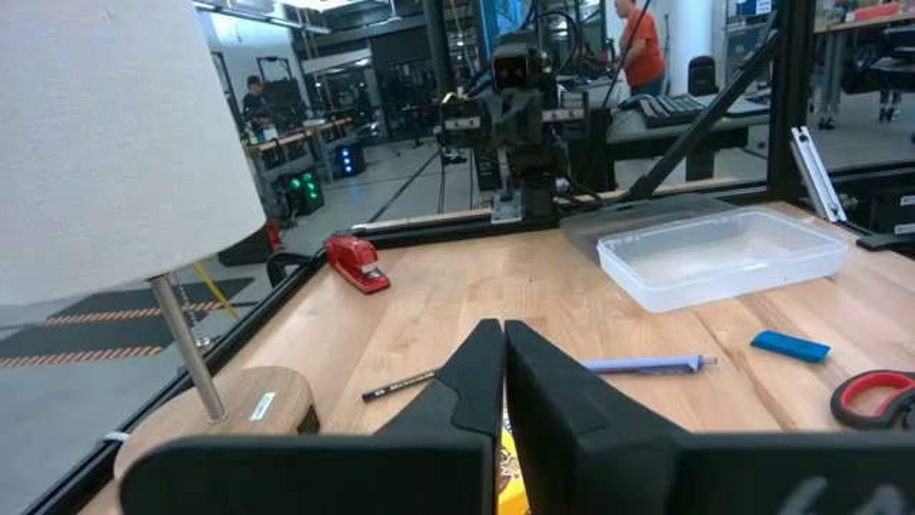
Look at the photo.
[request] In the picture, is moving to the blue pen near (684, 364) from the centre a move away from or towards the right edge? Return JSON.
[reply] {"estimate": "towards"}
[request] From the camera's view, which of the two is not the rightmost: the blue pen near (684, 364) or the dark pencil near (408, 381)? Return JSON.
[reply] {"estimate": "the dark pencil"}
